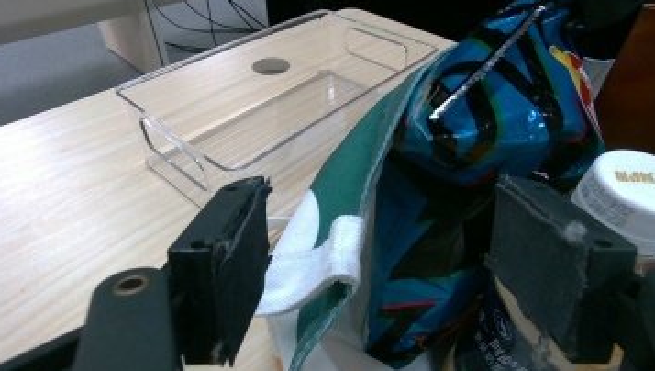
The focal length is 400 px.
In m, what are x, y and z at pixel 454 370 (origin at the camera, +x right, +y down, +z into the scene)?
(0.066, 0.096, 0.207)

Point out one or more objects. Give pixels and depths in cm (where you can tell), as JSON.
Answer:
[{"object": "chips bag", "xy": [490, 127], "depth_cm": 13.4}, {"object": "rim strap", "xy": [318, 261]}]

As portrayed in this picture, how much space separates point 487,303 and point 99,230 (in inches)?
11.29

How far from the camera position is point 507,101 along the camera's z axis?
0.136m

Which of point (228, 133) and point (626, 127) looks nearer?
point (626, 127)

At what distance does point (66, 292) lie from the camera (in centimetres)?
27.8

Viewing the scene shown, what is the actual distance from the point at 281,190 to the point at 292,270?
0.223 m

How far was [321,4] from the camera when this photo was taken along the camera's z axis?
1.411m

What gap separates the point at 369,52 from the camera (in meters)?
0.551

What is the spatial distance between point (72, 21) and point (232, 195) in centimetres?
162.8

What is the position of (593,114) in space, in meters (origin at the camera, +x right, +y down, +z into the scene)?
(0.099, -0.026, 0.142)

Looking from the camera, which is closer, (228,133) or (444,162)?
(444,162)

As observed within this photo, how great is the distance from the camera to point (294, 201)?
34.1cm

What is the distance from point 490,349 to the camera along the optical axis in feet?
0.553

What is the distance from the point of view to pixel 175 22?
208.5cm

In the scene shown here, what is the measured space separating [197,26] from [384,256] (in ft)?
7.106

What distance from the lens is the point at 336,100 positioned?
464 mm

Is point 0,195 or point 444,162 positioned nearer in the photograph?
point 444,162
